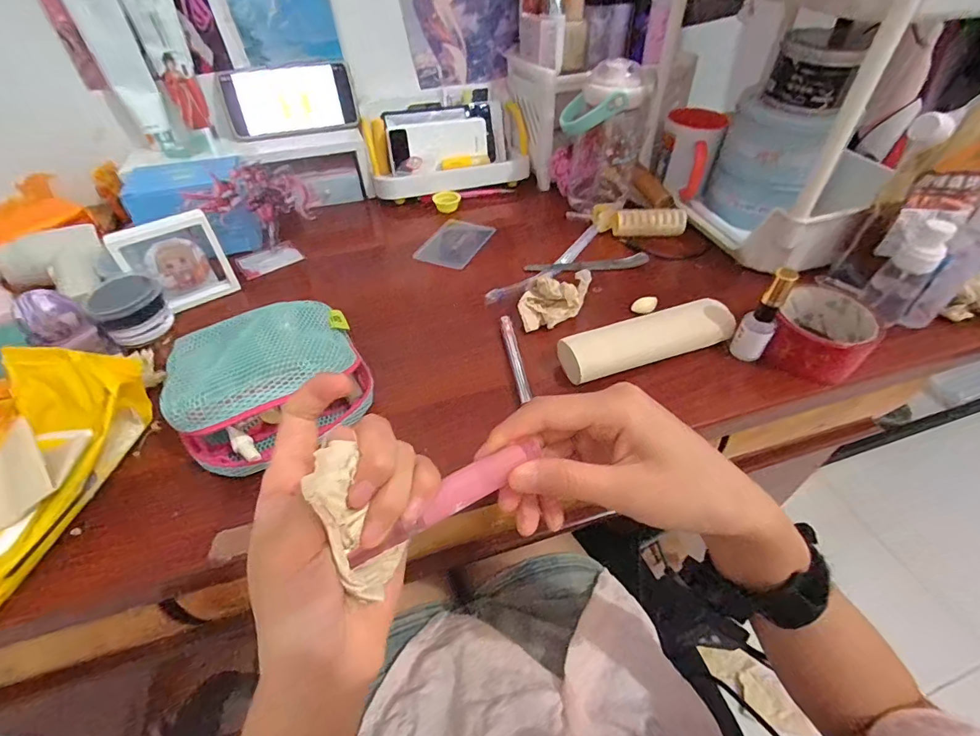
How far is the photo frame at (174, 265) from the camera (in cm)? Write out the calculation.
Opposite edges: (120, 271), (216, 235)
Real size parallel to the image plane: about 10.6 cm
Size in the image = sqrt((216 - 120)^2 + (271 - 235)^2) = 103 px
Focal length: about 460 px
Depth = focal length * real size / size in the image = 460 * 10.6 / 103 = 47.3 cm
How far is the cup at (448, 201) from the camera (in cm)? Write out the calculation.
Opposite edges: (431, 199), (461, 199)
Real size parallel to the image plane: about 4.3 cm
Size in the image = 461 - 431 = 30 px
Depth = focal length * real size / size in the image = 460 * 4.3 / 30 = 65.9 cm
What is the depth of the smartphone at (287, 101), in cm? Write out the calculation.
Opposite edges: (225, 108), (352, 91)
Real size parallel to the image plane: about 17.2 cm
Size in the image = sqrt((352 - 225)^2 + (108 - 91)^2) = 128 px
Depth = focal length * real size / size in the image = 460 * 17.2 / 128 = 61.8 cm
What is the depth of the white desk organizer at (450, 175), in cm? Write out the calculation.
Opposite edges: (377, 197), (523, 118)
Real size parallel to the image plane: about 24.6 cm
Size in the image = sqrt((523 - 377)^2 + (197 - 118)^2) = 166 px
Depth = focal length * real size / size in the image = 460 * 24.6 / 166 = 68.2 cm
